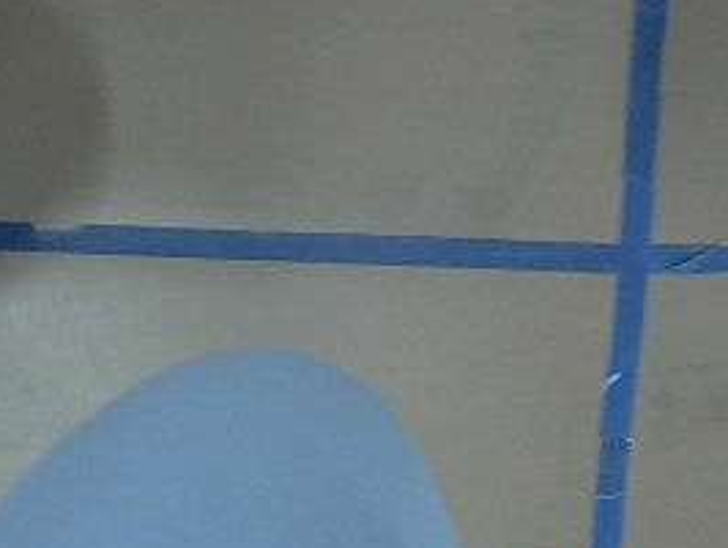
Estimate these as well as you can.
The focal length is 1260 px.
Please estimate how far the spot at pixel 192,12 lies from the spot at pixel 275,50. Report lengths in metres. Close to 0.026m.
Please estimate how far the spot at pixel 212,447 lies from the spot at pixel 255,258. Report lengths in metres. Close to 0.243m.
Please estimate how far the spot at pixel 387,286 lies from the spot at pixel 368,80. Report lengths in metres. Close to 0.065m.
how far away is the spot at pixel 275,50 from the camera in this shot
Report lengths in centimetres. 38.1cm, roughly.
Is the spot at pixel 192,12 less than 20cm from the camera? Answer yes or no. No.
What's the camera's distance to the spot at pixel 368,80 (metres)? I'd say 0.381m.
